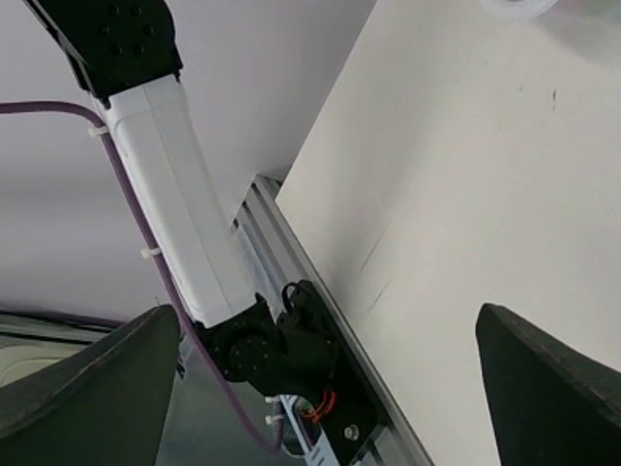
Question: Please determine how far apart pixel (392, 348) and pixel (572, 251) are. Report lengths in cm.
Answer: 18.6 centimetres.

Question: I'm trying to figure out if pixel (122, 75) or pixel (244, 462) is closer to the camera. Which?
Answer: Pixel (122, 75).

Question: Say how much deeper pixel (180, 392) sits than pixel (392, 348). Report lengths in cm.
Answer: 35.2 centimetres.

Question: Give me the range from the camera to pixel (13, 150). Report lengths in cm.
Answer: 68.7 centimetres.

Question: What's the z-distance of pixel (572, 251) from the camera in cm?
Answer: 40.4 centimetres.

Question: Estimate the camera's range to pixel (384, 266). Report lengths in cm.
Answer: 56.7 centimetres.

